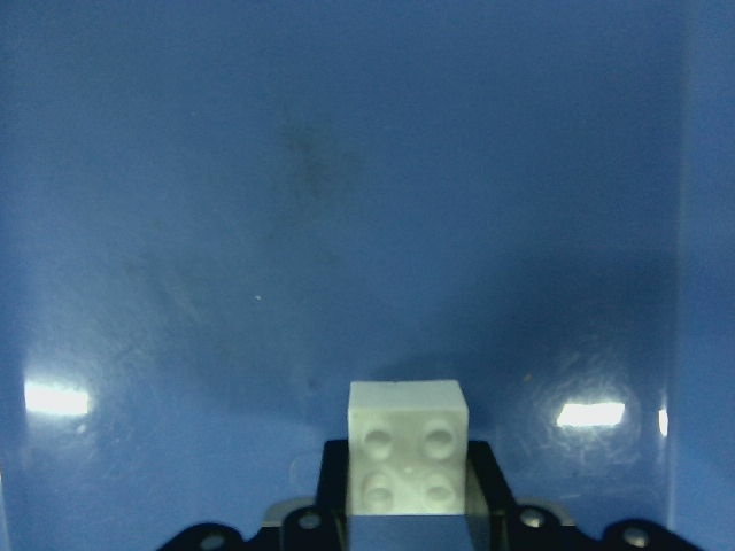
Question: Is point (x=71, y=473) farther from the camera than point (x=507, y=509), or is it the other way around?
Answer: point (x=71, y=473)

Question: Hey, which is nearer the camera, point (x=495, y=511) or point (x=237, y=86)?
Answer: point (x=495, y=511)

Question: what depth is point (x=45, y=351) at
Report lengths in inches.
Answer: 6.8 inches

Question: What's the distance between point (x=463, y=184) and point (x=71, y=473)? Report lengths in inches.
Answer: 6.2 inches

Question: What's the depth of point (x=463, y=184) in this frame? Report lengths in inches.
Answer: 6.2 inches

